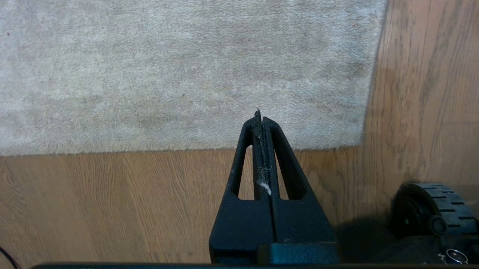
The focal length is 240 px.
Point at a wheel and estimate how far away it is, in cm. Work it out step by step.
Pixel: (424, 201)
Edge pixels: (392, 211), (468, 207)
Size in the image = sqrt((468 - 392)**2 + (211 - 207)**2) = 76 px
True size ~ 13.8 cm
Distance = focal length * true size / size in the image = 240 * 13.8 / 76 = 43.6 cm
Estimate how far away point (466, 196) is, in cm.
52.1
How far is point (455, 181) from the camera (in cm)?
50.8
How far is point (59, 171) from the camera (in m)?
0.544
